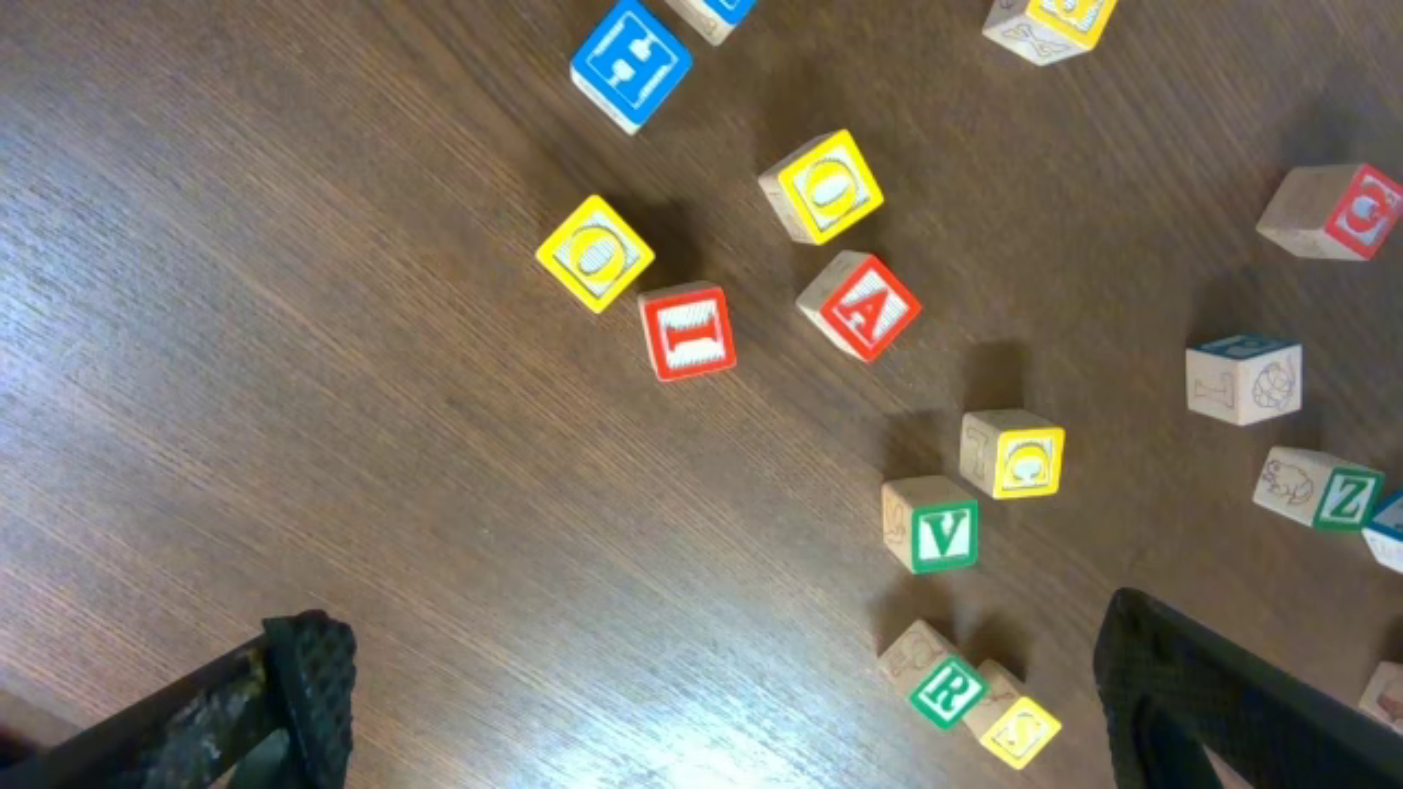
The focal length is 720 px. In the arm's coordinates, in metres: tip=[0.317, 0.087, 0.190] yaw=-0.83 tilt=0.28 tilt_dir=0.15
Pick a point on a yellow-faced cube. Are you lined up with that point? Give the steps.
Yellow-faced cube: at (597, 255)
Spot straight below the gripper: (621, 369)
Error right in the image ~ -0.009 m
Error up in the image ~ 0.046 m
Image right, in the arm's axes = (cos(yaw), sin(yaw)) = (cos(-0.83), sin(-0.83)) = (0.675, -0.738)
Image up, in the arm's axes = (-sin(yaw), cos(yaw)) = (0.738, 0.675)
Move = error right * image right + error up * image up = -0.009 * (0.675, -0.738) + 0.046 * (0.738, 0.675) = (0.028, 0.038) m
Target = tip + move = (0.317, 0.087) + (0.028, 0.038) = (0.345, 0.125) m
Distance to move = sqrt(0.028**2 + 0.038**2) = 0.047 m
Lined up (within 0.02 m)? 0.047 >= 0.02, so no
